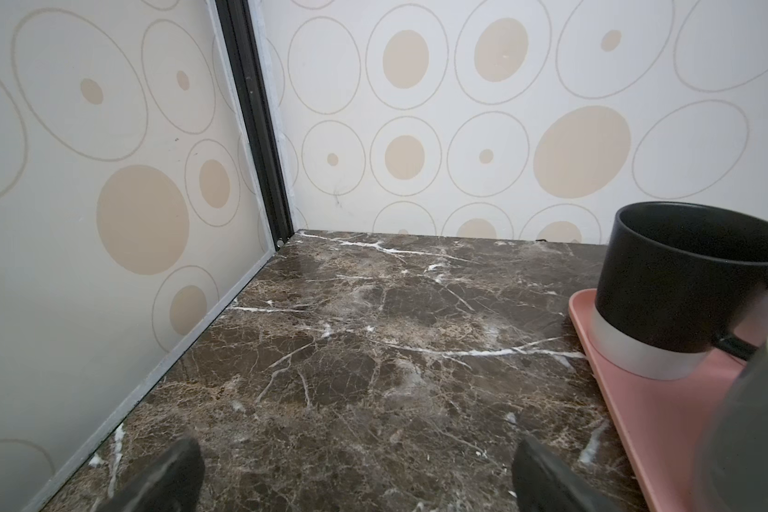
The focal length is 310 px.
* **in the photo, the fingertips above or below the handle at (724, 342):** below
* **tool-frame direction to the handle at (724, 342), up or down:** down
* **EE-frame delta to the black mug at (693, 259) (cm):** 19.5 right / 1.5 up / 10.3 forward
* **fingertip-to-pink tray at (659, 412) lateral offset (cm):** 20.8 right
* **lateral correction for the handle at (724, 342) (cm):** 23.9 right
